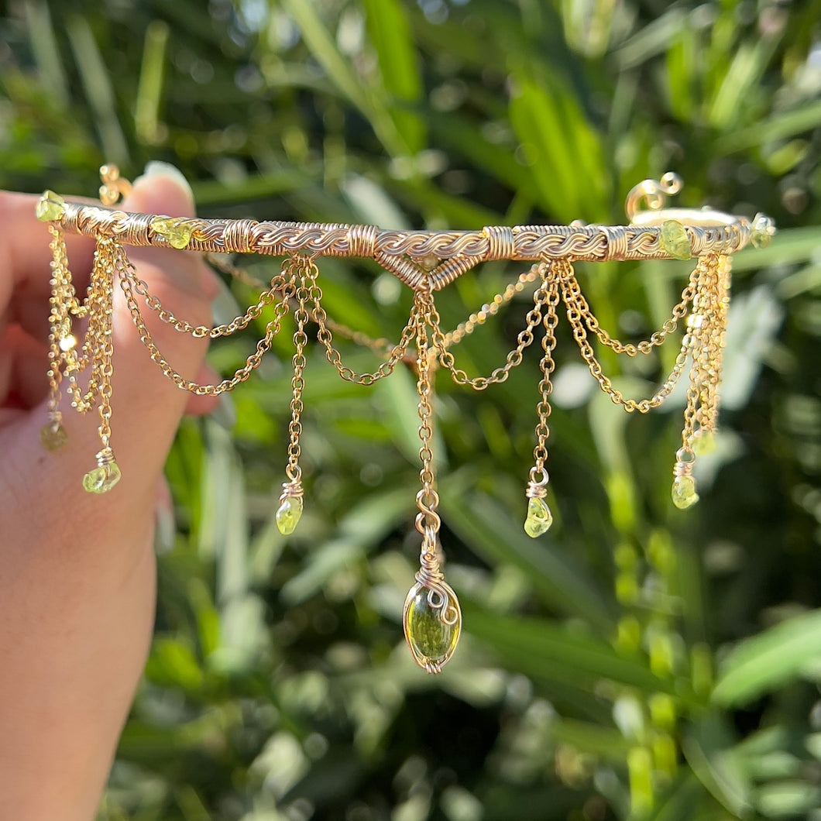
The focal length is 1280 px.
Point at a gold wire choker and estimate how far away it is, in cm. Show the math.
Location: (421, 328)
Edge pixels: (52, 324), (722, 338)
Size in the image = √((722 − 52)² + (338 − 324)²) = 670 px
Actual size ≈ 12.6 cm
Depth = focal length × actual size ÷ size in the image = 1280 × 12.6 ÷ 670 = 24.1 cm
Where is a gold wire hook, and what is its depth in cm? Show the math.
Location: (652, 193)
Edge pixels: (624, 208), (681, 177)
Size in the image = √((681 − 624)² + (208 − 177)²) = 65 px
Actual size ≈ 1.4 cm
Depth = focal length × actual size ÷ size in the image = 1280 × 1.4 ÷ 65 = 27.6 cm
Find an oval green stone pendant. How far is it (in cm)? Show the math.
Location: (432, 625)
Edge pixels: (431, 587), (433, 671)
Size in the image = √((433 − 431)² + (671 − 587)²) = 84 px
Actual size ≈ 1.6 cm
Depth = focal length × actual size ÷ size in the image = 1280 × 1.6 ÷ 84 = 24.4 cm
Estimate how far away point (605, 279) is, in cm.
31.6
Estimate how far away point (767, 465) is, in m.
0.357
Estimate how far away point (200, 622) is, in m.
0.353
